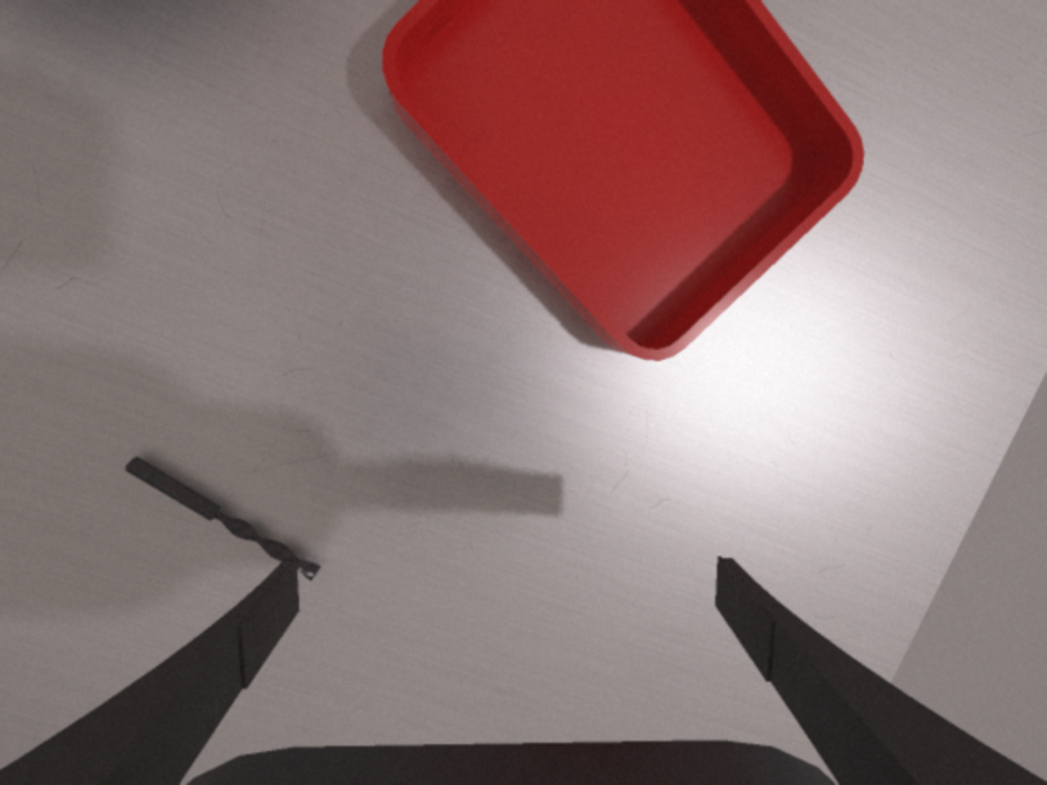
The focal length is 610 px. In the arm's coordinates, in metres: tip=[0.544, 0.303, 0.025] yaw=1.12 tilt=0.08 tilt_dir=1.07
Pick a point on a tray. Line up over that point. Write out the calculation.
Tray: pixel (629, 146)
Where the gripper would land: (496, 506)
Offset right in the picture: about 0.037 m
Offset up in the picture: about 0.101 m
Picture right, in the arm's axes = (cos(yaw), sin(yaw)) = (cos(1.12), sin(1.12)) = (0.436, 0.900)
Picture up, in the arm's axes = (-sin(yaw), cos(yaw)) = (-0.900, 0.436)
Move = offset right * picture right + offset up * picture up = 0.037 * (0.436, 0.900) + 0.101 * (-0.900, 0.436) = (-0.075, 0.077) m
New position = tip + move = (0.544, 0.303) + (-0.075, 0.077) = (0.469, 0.380) m
Distance to move = sqrt((-0.075)^2 + 0.077^2) = 0.107 m
Already lined up (within 0.02 m)? 0.107 >= 0.02, so no
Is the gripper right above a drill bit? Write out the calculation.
Drill bit: pixel (213, 512)
Where the gripper would land: (496, 506)
Offset right in the picture: about -0.078 m
Offset up in the picture: about 0.002 m
Picture right, in the arm's axes = (cos(yaw), sin(yaw)) = (cos(1.12), sin(1.12)) = (0.436, 0.900)
Picture up, in the arm's axes = (-sin(yaw), cos(yaw)) = (-0.900, 0.436)
Move = offset right * picture right + offset up * picture up = -0.078 * (0.436, 0.900) + 0.002 * (-0.900, 0.436) = (-0.036, -0.069) m
New position = tip + move = (0.544, 0.303) + (-0.036, -0.069) = (0.508, 0.234) m
Distance to move = sqrt((-0.036)^2 + (-0.069)^2) = 0.078 m
Lined up (within 0.02 m)? 0.078 >= 0.02, so no
